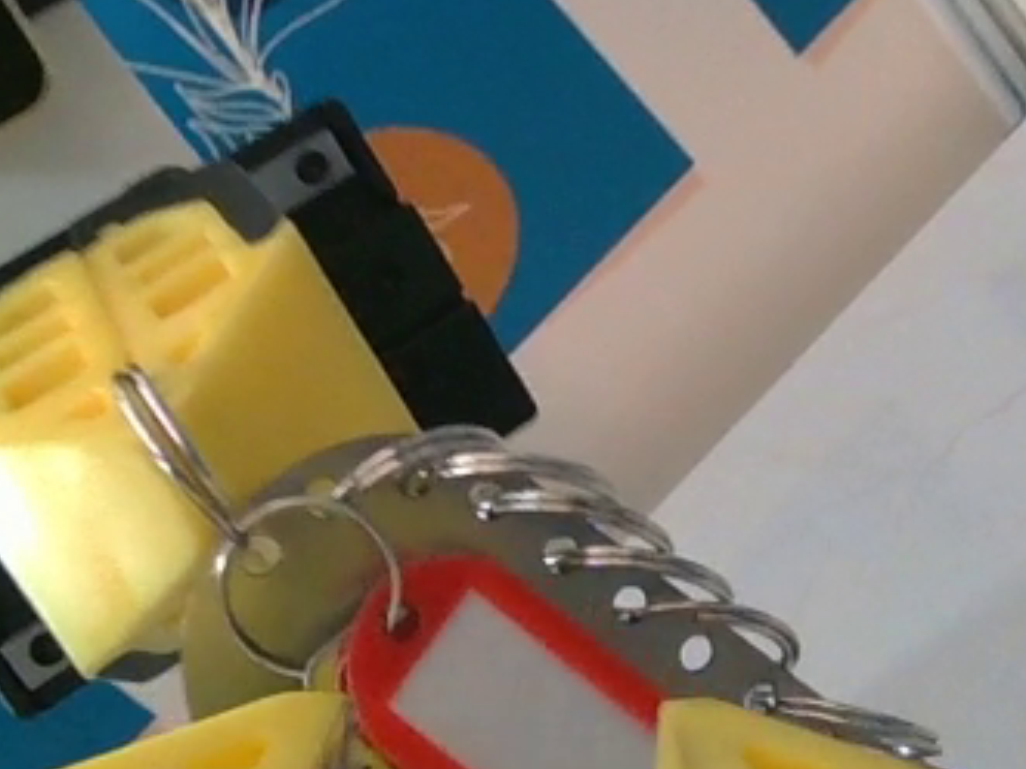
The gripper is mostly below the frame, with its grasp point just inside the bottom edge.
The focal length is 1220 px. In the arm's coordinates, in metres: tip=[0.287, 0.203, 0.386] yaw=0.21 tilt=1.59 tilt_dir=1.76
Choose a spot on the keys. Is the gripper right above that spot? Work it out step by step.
Keys: at (543, 742)
Going straight down, the gripper lands: below the image
Offset right in the image ≈ -0.005 m
Offset up in the image ≈ 0.011 m
Image right, in the arm's axes = (cos(yaw), sin(yaw)) = (cos(0.21), sin(0.21)) = (0.978, 0.208)
Image up, in the arm's axes = (-sin(yaw), cos(yaw)) = (-0.208, 0.978)
Move = offset right * image right + offset up * image up = -0.005 * (0.978, 0.208) + 0.011 * (-0.208, 0.978) = (-0.007, 0.010) m
New position = tip + move = (0.287, 0.203) + (-0.007, 0.010) = (0.280, 0.213) m
Distance to move = sqrt((-0.007)^2 + 0.010^2) = 0.012 m
Lined up (within 0.02 m)? 0.012 < 0.02, so yes
